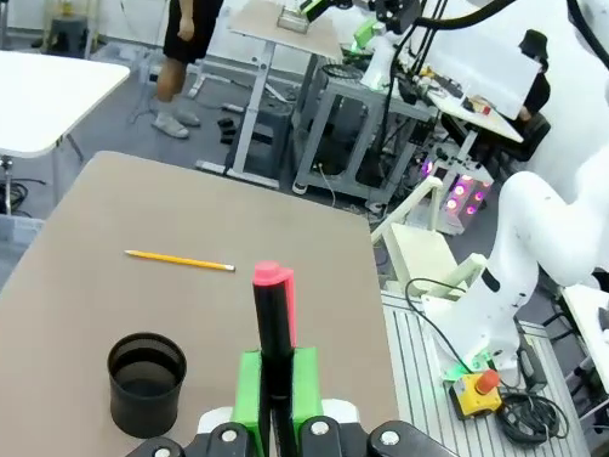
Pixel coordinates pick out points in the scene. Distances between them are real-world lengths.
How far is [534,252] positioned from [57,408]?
2.571ft

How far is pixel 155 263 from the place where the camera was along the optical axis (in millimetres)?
665

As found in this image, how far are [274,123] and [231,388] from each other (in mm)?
2126

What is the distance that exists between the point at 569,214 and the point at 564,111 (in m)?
3.37

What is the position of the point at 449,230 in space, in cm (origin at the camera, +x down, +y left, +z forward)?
(0.3, -94.2, 276.2)

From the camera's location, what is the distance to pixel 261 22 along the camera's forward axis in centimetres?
232.1

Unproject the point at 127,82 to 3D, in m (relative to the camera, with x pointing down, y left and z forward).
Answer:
(-1.221, 1.423, 3.281)

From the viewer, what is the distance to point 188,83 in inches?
140.67

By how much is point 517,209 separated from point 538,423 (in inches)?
17.73

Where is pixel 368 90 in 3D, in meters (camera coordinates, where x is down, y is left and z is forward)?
(-0.736, -0.344, 2.265)

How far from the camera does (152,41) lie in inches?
149.84

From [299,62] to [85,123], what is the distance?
2.25m

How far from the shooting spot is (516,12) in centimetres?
360.4

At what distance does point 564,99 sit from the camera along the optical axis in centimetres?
334.2

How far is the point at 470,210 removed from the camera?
9.351 ft

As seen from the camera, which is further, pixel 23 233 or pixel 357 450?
pixel 23 233

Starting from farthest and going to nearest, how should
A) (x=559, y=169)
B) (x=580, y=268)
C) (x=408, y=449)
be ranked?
(x=559, y=169), (x=580, y=268), (x=408, y=449)

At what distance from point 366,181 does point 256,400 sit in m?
2.62

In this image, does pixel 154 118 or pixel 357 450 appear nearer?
pixel 357 450

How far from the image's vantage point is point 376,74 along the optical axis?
2.33 metres

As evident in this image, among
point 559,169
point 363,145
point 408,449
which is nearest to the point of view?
point 408,449

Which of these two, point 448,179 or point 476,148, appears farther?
point 476,148

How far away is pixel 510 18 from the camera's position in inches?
143.63
